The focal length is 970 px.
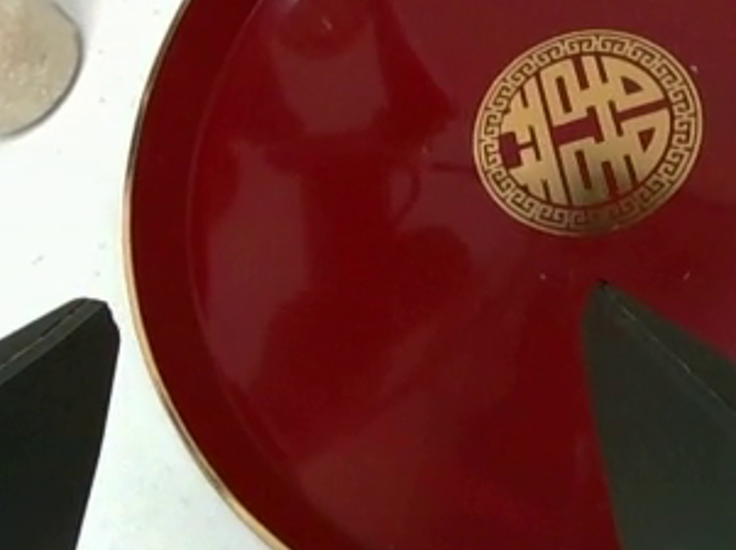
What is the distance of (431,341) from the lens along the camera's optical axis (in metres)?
0.291

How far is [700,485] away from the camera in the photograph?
3.85 inches

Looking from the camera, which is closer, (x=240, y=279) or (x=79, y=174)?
(x=240, y=279)

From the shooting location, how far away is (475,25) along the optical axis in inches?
12.63

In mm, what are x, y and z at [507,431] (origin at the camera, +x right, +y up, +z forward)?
(39, -43, 274)

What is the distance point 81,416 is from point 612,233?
18.5cm

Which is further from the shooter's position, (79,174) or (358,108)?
(79,174)

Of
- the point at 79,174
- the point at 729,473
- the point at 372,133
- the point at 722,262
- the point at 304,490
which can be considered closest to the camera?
the point at 729,473

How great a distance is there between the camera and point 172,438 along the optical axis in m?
0.318

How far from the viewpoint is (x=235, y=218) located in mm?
332

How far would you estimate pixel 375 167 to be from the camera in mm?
318

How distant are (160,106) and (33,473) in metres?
0.238

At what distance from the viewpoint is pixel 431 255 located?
30.0 cm

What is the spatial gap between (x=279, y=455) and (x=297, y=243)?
69 mm

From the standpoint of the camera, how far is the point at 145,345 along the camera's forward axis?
0.301 metres

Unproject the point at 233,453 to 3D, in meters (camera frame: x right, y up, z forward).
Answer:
(-0.040, -0.052, 0.290)

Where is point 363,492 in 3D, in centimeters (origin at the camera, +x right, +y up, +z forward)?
(-0.1, -6.2, 28.4)

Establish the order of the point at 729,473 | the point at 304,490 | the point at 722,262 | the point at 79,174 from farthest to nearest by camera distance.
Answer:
1. the point at 79,174
2. the point at 304,490
3. the point at 722,262
4. the point at 729,473

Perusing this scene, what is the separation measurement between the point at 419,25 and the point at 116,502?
0.189 m

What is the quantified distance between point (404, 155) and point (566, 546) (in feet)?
0.427

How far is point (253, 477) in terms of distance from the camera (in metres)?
0.286

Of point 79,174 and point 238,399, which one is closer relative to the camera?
point 238,399

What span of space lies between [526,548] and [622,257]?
0.278 ft
